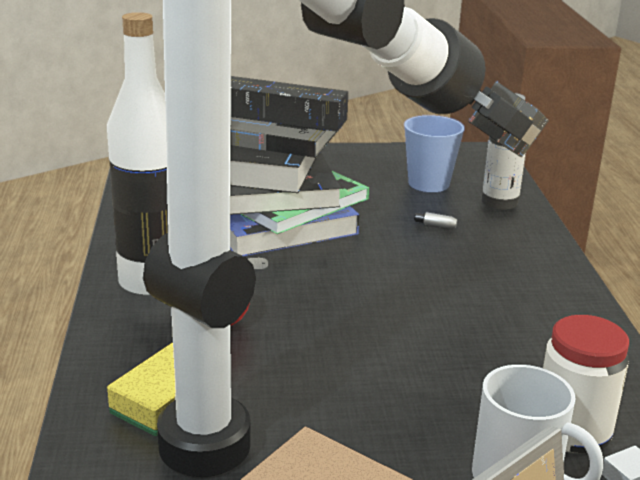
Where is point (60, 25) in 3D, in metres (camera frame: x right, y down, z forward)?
(-0.822, -0.679, 3.059)

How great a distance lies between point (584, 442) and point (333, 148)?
79.1cm

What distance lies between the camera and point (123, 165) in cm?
100.4

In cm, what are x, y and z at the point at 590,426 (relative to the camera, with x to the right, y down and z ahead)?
(23.3, 16.1, 83.2)

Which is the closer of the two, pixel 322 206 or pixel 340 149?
pixel 322 206

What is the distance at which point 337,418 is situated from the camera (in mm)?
888

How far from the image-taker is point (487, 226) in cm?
124.7

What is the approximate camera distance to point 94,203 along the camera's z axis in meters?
3.02

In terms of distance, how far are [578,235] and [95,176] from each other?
63.22 inches

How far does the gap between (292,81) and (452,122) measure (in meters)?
2.45

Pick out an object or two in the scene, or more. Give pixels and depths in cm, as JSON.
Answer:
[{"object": "cup", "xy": [431, 151], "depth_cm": 129.8}, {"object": "jar", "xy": [590, 372], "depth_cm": 80.9}]

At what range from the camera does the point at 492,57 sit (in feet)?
8.13

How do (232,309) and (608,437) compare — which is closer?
(232,309)

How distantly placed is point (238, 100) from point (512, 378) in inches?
21.54

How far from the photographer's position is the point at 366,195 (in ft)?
4.07

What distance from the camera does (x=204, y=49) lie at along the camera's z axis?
660 mm

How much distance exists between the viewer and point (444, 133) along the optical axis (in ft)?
4.45

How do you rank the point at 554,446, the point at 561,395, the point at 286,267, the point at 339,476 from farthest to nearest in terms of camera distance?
1. the point at 286,267
2. the point at 561,395
3. the point at 339,476
4. the point at 554,446
